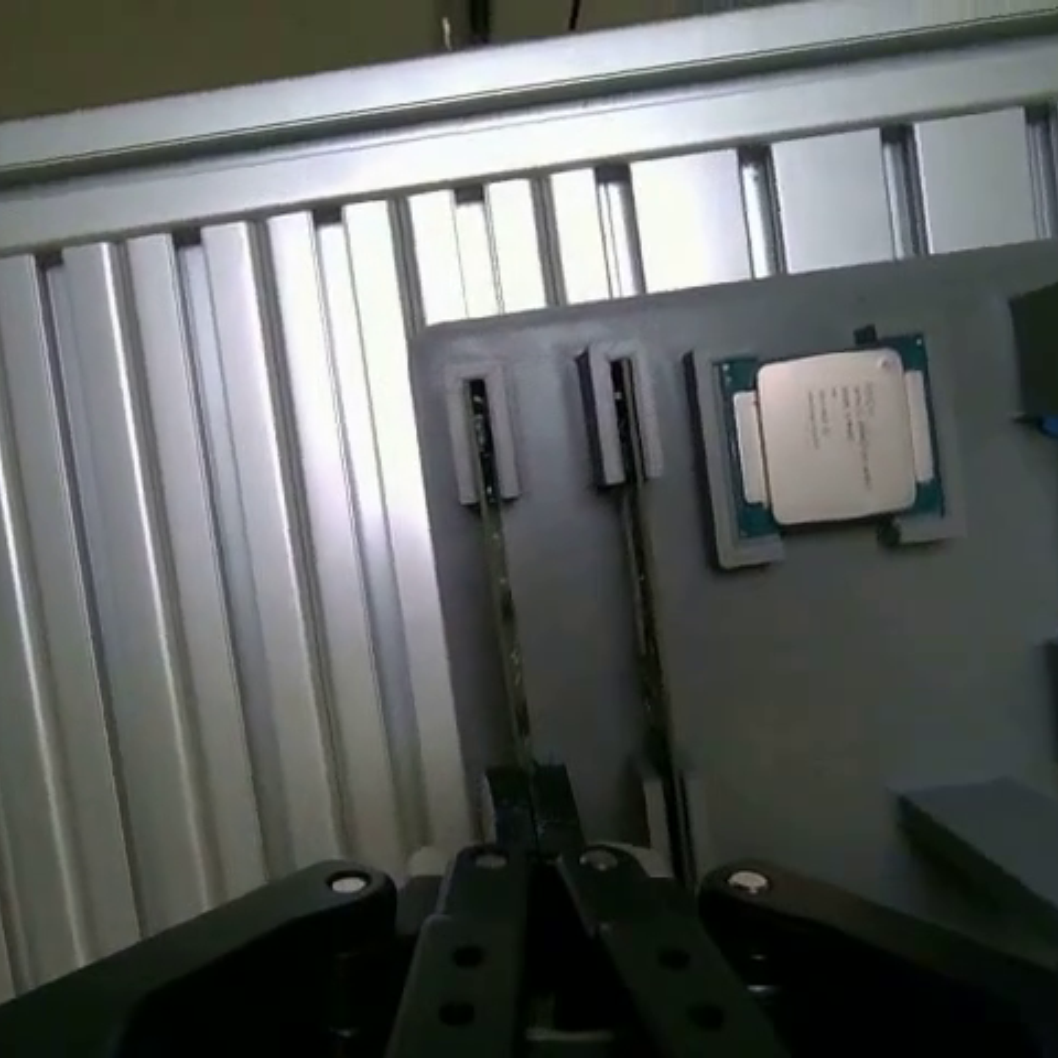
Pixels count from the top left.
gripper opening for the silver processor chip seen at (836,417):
3.9 centimetres.
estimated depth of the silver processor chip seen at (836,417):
22.0 centimetres.
